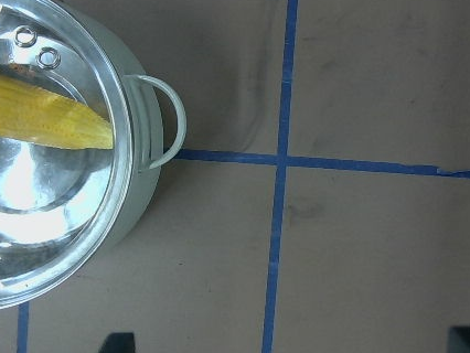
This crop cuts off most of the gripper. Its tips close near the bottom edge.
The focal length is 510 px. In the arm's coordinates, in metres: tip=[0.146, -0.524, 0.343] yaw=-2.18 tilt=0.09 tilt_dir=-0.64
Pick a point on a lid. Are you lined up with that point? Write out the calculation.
Lid: pixel (12, 150)
Where the gripper would land: (262, 209)
Error right in the picture ≈ -0.210 m
Error up in the picture ≈ 0.063 m
Picture right, in the arm's axes = (cos(yaw), sin(yaw)) = (cos(-2.18), sin(-2.18)) = (-0.572, -0.820)
Picture up, in the arm's axes = (-sin(yaw), cos(yaw)) = (0.820, -0.572)
Move = error right · picture right + error up · picture up = -0.210 · (-0.572, -0.820) + 0.063 · (0.820, -0.572) = (0.172, 0.136) m
Goal = tip + move = (0.146, -0.524) + (0.172, 0.136) = (0.318, -0.388) m
Distance to move = √(0.172² + 0.136²) = 0.219 m
Lined up (within 0.02 m)? 0.219 ≥ 0.02, so no
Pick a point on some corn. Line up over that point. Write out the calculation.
Corn: pixel (28, 113)
Where the gripper would land: (262, 209)
Error right in the picture ≈ -0.186 m
Error up in the picture ≈ 0.092 m
Picture right, in the arm's axes = (cos(yaw), sin(yaw)) = (cos(-2.18), sin(-2.18)) = (-0.572, -0.820)
Picture up, in the arm's axes = (-sin(yaw), cos(yaw)) = (0.820, -0.572)
Move = error right · picture right + error up · picture up = -0.186 · (-0.572, -0.820) + 0.092 · (0.820, -0.572) = (0.182, 0.100) m
Goal = tip + move = (0.146, -0.524) + (0.182, 0.100) = (0.328, -0.424) m
Distance to move = √(0.182² + 0.100²) = 0.208 m
Lined up before the move (within 0.02 m)? 0.208 ≥ 0.02, so no
